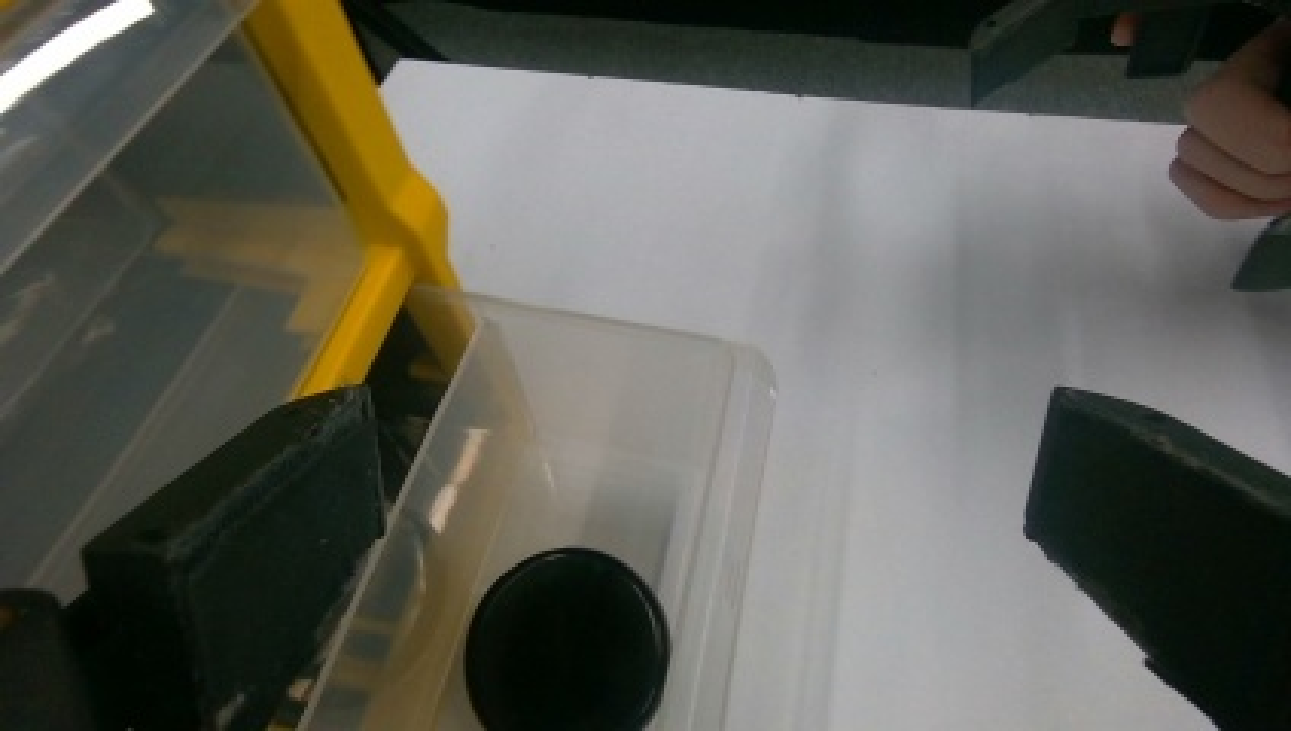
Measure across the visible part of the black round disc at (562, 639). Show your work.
True size ≈ 6.0 cm
Edge pixels: (467, 639), (668, 639)
Size in the image = 668 - 467 = 201 px
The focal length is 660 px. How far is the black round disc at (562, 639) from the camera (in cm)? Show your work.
Depth = focal length · true size / size in the image = 660 · 6.0 / 201 = 19.7 cm
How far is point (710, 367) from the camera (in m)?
0.179
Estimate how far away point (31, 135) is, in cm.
7.9
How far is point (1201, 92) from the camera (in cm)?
22.1
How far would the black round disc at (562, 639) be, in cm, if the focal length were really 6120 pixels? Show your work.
Depth = focal length · true size / size in the image = 6120 · 6.0 / 201 = 182.7 cm
